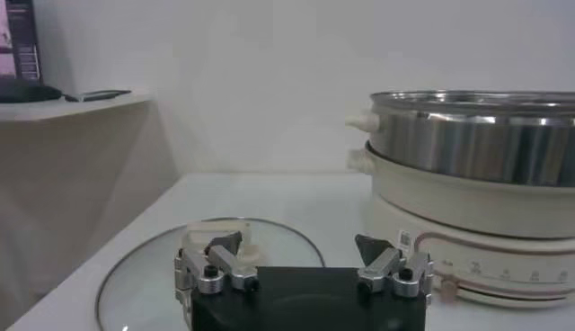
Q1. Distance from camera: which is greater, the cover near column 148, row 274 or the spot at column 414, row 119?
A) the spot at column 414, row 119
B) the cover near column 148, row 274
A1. B

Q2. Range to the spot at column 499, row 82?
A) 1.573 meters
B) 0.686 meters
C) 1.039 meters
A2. B

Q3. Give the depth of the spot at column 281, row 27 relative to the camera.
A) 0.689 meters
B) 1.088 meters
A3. A

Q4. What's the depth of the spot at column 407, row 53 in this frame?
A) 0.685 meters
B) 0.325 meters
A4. A

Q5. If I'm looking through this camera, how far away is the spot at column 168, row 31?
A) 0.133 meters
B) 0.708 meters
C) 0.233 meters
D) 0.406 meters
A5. B

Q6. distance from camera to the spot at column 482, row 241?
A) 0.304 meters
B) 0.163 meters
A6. A

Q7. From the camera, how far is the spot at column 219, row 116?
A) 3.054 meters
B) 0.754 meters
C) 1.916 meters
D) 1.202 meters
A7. B

